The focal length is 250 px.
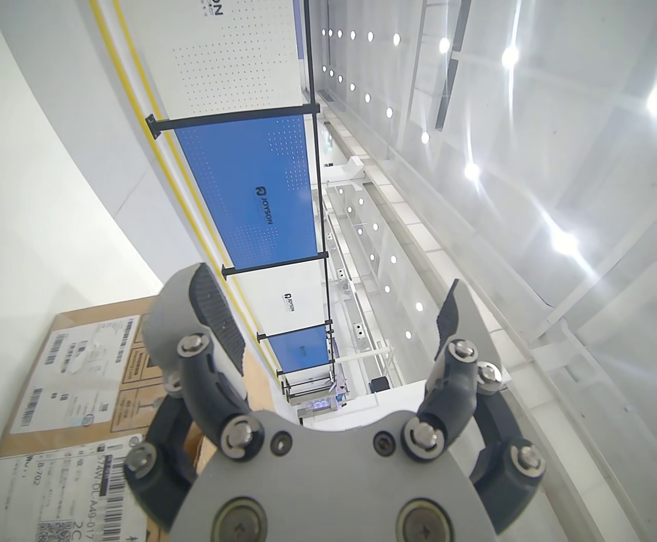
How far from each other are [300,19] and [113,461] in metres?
2.161

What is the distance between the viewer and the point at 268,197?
2.193 metres

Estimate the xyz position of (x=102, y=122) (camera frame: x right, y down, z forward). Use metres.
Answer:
(-1.160, -0.740, 1.133)

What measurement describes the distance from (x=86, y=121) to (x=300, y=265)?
6.744ft

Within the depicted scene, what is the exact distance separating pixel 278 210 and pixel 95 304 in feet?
6.897

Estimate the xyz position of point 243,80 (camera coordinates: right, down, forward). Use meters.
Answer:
(-0.618, -1.271, 1.580)

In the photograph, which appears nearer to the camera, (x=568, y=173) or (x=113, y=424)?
(x=113, y=424)

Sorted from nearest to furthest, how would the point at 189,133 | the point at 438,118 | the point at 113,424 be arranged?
the point at 113,424, the point at 189,133, the point at 438,118

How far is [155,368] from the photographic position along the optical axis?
0.677 ft

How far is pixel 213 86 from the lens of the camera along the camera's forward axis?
1.567 meters

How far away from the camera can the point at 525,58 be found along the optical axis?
196.66 inches

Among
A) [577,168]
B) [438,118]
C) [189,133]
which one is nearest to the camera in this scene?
[189,133]

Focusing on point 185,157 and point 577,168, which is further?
point 577,168

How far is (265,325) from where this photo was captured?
138.70 inches

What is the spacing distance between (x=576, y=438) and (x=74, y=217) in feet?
27.394

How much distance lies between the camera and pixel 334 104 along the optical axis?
11794mm

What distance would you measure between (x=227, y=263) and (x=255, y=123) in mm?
1479

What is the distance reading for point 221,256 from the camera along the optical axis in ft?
8.575

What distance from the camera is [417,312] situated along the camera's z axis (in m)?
9.219

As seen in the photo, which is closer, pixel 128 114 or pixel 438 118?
pixel 128 114

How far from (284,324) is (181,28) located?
10.437 feet

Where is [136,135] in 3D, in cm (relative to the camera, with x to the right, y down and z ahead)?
(-120.6, -81.9, 141.2)

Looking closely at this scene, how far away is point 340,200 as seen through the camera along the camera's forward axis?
11.169 metres
